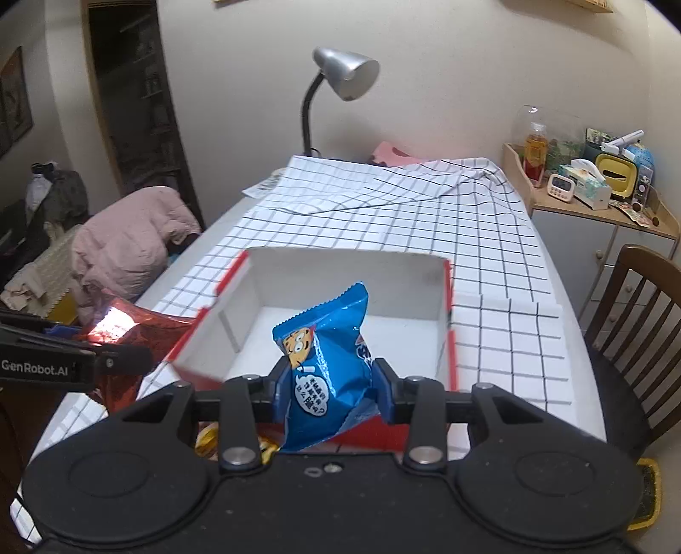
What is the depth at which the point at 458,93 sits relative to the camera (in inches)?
32.24

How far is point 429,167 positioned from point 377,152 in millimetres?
198

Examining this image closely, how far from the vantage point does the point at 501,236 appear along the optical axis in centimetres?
60.6

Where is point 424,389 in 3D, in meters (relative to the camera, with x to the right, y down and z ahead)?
(0.027, 0.030, 0.091)

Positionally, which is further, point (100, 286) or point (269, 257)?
point (100, 286)

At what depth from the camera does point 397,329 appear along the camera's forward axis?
17.34 inches

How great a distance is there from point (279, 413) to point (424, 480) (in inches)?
2.26

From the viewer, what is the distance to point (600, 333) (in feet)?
2.274

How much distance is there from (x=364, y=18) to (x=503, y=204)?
0.724 meters

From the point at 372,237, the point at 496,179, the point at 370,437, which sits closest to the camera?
the point at 370,437

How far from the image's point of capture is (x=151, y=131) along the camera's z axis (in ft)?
9.148

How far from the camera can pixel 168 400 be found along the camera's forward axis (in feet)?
0.258

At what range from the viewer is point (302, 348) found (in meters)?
0.138

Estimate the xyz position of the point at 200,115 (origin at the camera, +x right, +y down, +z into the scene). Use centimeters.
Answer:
(-54.8, -71.1, 107.2)

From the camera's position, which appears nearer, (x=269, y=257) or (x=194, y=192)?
(x=269, y=257)

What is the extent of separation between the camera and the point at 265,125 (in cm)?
105.1

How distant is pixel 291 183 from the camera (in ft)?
2.914

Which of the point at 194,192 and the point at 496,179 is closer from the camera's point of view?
the point at 496,179

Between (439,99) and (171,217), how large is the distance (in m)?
1.050

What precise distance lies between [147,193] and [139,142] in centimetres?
263.7

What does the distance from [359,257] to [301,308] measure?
5.24 inches

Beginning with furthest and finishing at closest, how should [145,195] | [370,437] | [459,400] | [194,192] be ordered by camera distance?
[194,192] > [145,195] > [370,437] > [459,400]

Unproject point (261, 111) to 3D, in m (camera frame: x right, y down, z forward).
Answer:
(-0.273, -0.658, 1.018)
